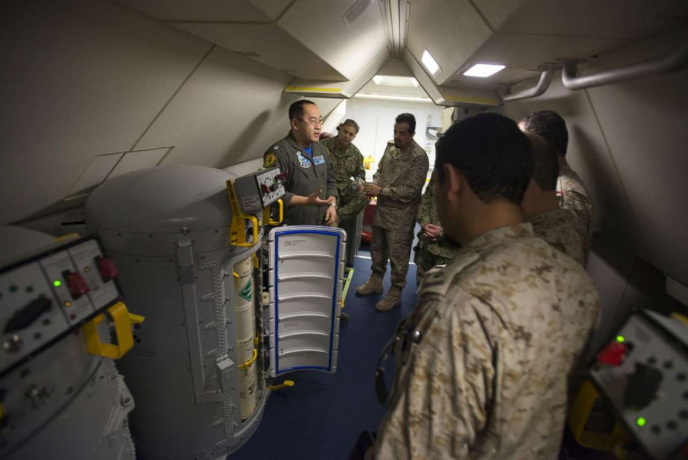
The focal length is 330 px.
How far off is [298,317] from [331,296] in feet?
0.98

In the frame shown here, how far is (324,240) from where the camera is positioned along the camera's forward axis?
2334 mm

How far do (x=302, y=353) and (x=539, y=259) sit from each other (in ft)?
6.83

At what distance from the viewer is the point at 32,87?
1238 mm

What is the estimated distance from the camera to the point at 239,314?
6.15 ft

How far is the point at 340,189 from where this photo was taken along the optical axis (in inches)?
151

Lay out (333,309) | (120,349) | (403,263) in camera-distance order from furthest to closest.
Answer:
(403,263) → (333,309) → (120,349)

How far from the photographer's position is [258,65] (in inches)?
101

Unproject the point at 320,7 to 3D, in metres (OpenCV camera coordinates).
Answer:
(-0.12, -1.08, 1.58)

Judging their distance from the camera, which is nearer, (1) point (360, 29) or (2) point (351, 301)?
(1) point (360, 29)

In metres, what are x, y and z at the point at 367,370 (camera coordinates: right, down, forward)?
(0.21, 1.22, 2.83)

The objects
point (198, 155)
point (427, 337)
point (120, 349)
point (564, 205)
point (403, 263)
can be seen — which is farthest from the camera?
point (403, 263)

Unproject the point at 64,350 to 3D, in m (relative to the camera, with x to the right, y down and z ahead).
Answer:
(-0.77, 0.33, 0.90)

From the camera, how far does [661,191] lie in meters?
1.51

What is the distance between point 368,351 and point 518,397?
2.34 metres

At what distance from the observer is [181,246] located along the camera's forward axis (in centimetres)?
148

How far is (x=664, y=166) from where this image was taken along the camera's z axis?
140 centimetres

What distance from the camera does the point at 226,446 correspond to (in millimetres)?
1992

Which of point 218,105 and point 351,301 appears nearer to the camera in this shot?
point 218,105

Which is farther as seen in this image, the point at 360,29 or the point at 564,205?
the point at 360,29

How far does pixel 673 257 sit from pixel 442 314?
1.73 meters

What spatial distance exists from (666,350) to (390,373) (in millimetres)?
2365

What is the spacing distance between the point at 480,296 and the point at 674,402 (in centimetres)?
40
